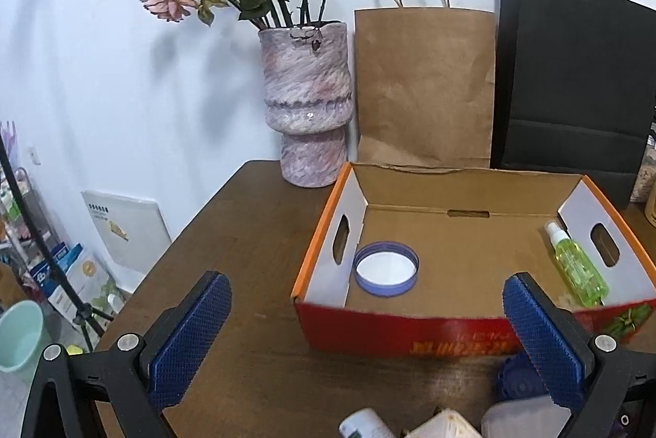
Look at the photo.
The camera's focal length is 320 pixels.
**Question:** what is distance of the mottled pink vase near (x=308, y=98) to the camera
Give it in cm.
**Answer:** I'd say 39.9 cm.

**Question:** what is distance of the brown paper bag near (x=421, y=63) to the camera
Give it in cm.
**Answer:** I'd say 41.9 cm.

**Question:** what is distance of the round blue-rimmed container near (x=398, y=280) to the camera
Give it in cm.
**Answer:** I'd say 29.7 cm.

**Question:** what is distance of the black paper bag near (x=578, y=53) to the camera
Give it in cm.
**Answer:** I'd say 32.9 cm.

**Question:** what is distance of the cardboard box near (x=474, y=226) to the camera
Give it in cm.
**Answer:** I'd say 39.1 cm.

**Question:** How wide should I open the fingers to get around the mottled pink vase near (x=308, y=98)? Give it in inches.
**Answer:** Around 4.8 in, I'd say.

